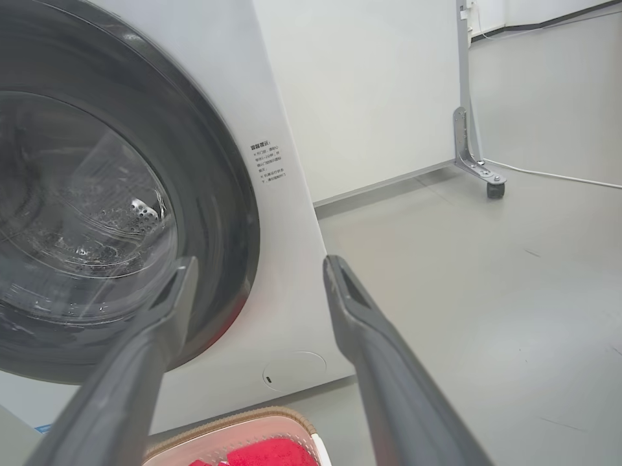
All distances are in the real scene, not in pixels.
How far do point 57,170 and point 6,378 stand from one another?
361mm

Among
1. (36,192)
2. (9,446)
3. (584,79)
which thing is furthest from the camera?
(584,79)

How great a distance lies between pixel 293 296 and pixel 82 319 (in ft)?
1.00

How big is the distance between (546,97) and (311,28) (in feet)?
3.96

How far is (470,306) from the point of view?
683mm

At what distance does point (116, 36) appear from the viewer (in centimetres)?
26.6

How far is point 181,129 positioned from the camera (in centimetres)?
31.4

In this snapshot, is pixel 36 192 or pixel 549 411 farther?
pixel 549 411

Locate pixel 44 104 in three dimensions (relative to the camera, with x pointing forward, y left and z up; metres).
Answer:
(0.299, 0.270, 0.132)

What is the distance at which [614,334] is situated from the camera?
0.55 metres

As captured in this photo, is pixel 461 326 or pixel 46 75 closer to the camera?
pixel 46 75

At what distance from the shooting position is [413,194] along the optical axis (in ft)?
3.74

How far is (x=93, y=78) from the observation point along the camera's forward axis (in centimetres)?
28.2

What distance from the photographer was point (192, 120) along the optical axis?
0.31 metres

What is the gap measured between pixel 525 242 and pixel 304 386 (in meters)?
0.61

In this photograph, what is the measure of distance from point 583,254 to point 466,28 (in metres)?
0.64

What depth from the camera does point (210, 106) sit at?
0.31 metres

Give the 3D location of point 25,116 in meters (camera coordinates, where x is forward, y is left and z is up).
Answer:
(0.304, 0.298, 0.125)

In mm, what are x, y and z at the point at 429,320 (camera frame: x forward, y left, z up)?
(678, -241, -181)

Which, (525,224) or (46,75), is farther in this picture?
(525,224)

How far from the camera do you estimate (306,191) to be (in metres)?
0.41

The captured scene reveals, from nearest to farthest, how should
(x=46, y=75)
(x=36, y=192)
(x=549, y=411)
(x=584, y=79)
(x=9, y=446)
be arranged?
1. (x=46, y=75)
2. (x=36, y=192)
3. (x=549, y=411)
4. (x=9, y=446)
5. (x=584, y=79)

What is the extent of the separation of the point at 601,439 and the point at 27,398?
85.9cm
